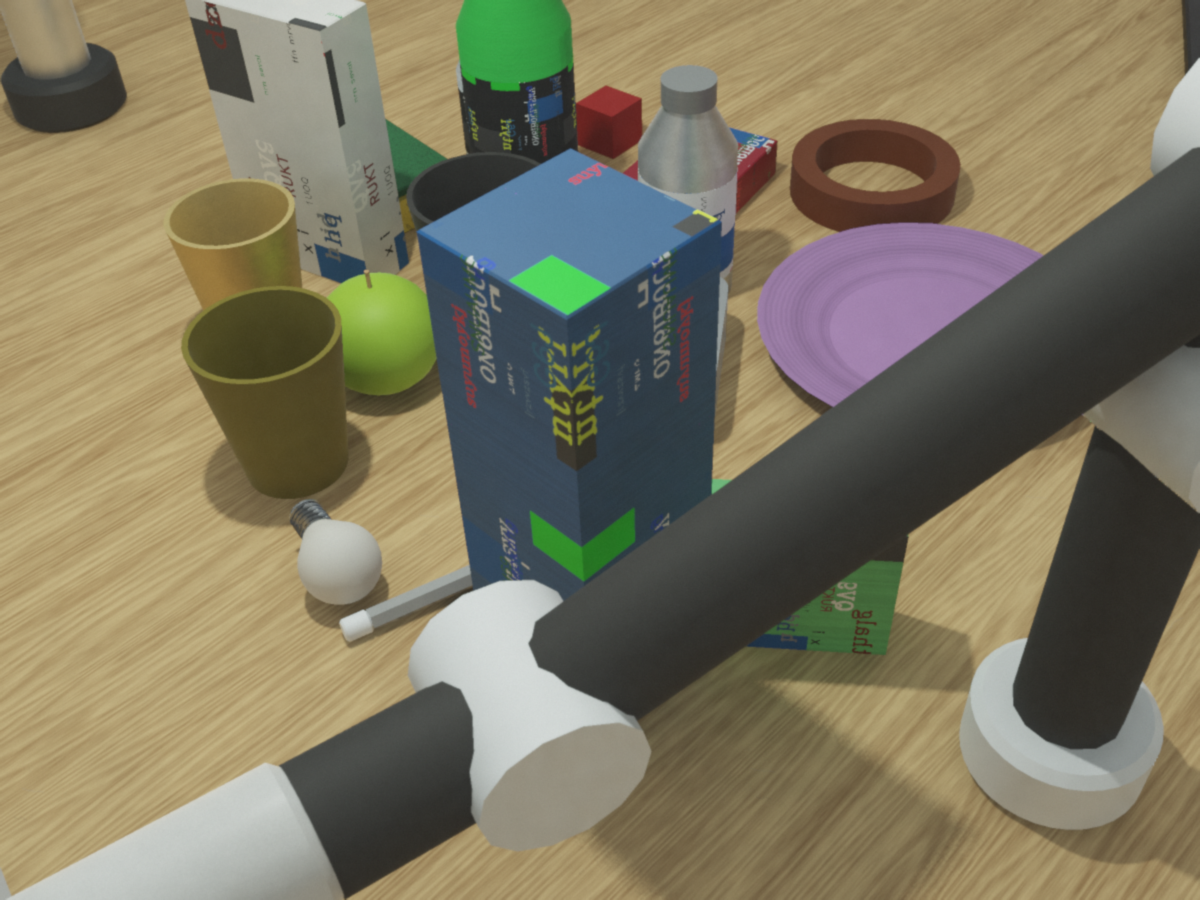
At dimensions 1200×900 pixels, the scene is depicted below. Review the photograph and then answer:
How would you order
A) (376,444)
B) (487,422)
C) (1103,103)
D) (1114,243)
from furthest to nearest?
(1103,103) > (376,444) > (487,422) > (1114,243)

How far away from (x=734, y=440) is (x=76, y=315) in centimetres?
40.0

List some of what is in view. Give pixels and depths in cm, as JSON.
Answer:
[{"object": "cube", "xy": [609, 121], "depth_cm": 83.8}, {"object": "box", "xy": [307, 123], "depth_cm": 68.6}]

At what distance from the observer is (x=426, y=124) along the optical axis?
0.900m

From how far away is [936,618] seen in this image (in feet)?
1.830

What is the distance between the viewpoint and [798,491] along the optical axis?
0.340 metres

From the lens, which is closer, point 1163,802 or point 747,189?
point 1163,802

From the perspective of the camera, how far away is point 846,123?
0.833m

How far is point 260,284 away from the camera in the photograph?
661mm

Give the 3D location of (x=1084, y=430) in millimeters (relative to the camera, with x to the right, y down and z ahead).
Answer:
(248, -10, 643)

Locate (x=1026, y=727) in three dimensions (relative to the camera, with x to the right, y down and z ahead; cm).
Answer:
(16.1, 10.5, 47.4)

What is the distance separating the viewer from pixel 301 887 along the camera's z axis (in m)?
0.329

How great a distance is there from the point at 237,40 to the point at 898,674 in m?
0.472

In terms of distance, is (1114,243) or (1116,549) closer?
(1114,243)

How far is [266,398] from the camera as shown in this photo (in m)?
0.569

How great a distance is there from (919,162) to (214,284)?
45.4cm

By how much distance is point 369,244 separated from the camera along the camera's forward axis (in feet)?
2.402

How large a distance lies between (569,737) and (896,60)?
2.451ft
